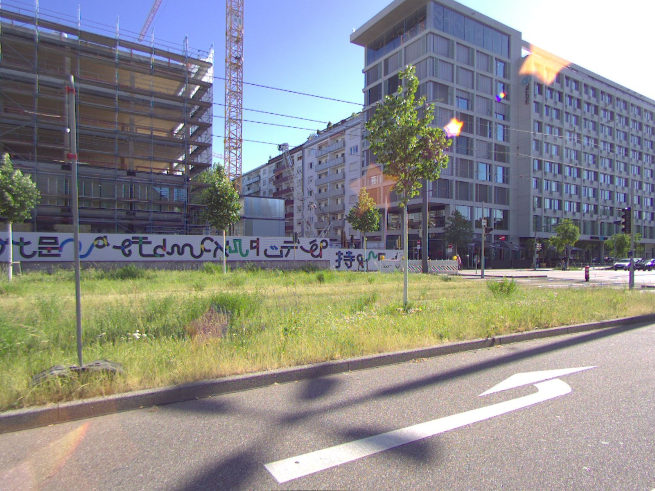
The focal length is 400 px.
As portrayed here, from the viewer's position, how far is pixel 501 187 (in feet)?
206

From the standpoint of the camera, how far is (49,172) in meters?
34.7

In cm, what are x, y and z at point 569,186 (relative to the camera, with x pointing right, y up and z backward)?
(4022, 939, -6914)

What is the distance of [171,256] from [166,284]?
18129 millimetres

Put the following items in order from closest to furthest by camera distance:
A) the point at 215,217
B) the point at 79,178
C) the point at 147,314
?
1. the point at 147,314
2. the point at 215,217
3. the point at 79,178

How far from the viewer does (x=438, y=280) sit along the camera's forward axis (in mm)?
19019

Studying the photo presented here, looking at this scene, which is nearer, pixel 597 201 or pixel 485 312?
pixel 485 312

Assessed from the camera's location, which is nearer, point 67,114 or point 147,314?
point 67,114

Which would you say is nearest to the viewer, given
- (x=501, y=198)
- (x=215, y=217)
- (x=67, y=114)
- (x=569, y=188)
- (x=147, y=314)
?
(x=67, y=114)

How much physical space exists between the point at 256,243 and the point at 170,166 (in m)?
20.6

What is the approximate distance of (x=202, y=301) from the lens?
881 centimetres

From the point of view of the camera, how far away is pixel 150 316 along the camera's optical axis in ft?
24.2

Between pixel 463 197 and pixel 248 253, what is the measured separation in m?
35.4

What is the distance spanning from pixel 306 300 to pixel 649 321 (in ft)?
25.1

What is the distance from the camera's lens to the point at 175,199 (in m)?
39.1

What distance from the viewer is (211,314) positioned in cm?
778

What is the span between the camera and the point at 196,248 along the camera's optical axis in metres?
32.8

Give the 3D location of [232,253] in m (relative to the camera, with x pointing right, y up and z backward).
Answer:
(-8.12, -0.64, -34.07)

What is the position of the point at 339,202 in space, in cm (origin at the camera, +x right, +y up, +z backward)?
(232, 800, -7776)

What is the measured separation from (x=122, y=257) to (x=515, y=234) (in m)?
56.5

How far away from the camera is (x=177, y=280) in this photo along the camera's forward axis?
17636 mm

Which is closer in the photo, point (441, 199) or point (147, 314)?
point (147, 314)

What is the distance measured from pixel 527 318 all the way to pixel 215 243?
28904 millimetres
